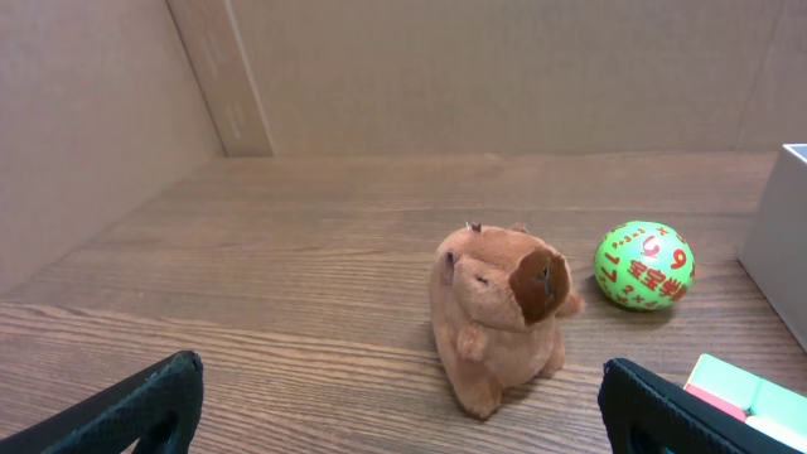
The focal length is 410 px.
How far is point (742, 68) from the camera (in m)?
0.469
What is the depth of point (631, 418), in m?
0.083
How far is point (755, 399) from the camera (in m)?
0.192
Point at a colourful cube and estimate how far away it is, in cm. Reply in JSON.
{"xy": [755, 394], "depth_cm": 19.5}
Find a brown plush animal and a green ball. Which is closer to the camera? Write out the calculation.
Brown plush animal: at (503, 313), depth ~ 21.4 cm
Green ball: at (643, 266), depth ~ 27.8 cm
Compare the depths: 21.4 < 27.8
Closer to the camera: brown plush animal
